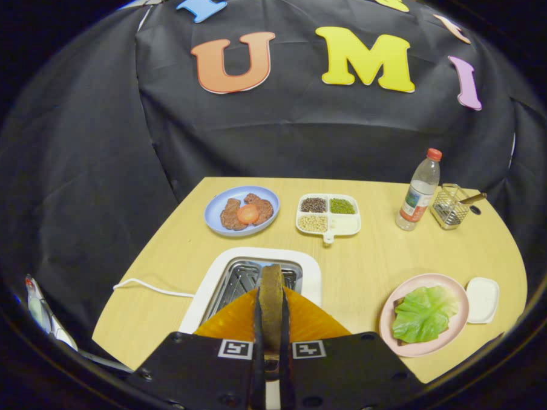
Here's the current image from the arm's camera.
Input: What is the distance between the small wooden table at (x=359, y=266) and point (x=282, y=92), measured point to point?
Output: Straight-line distance, the small wooden table at (x=359, y=266) to point (x=282, y=92): 25.2 inches.
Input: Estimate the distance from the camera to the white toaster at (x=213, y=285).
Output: Along the camera's viewing axis, the white toaster at (x=213, y=285) is 7.1 inches out.
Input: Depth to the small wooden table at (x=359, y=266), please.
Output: The z-distance from the camera to the small wooden table at (x=359, y=266) is 13.9 inches.
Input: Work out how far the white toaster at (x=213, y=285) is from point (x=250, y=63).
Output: Measured point to point, the white toaster at (x=213, y=285) and point (x=250, y=63) are 28.4 inches apart.
